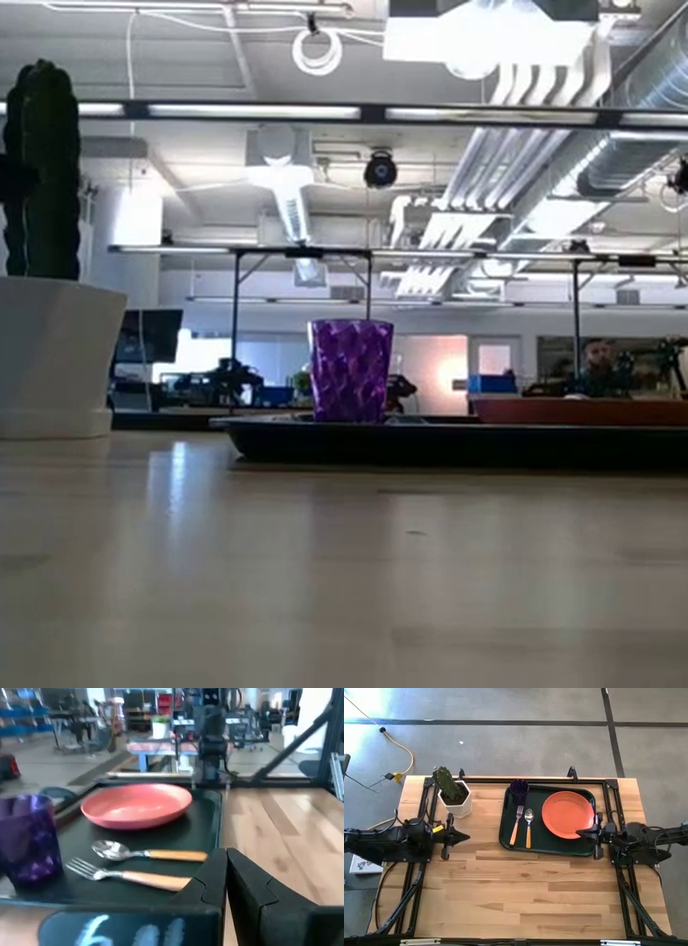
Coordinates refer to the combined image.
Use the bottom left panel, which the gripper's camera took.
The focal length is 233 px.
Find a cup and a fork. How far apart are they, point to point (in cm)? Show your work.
Cup: at (17, 837), depth ≈ 30.2 cm
Fork: at (130, 876), depth ≈ 34.2 cm
Difference across the image ≈ 15.0 cm
Depth difference = 34.2 - 30.2 = 4.0 cm
Distance = √(difference across the image² + depth difference²) = √(15.0² + 4.0²) = 15.5 cm
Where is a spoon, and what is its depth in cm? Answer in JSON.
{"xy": [147, 854], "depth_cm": 40.3}
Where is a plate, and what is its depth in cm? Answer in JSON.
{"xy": [137, 805], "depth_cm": 61.5}
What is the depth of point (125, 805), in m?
0.61
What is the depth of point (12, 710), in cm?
418.6
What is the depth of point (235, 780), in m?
0.75
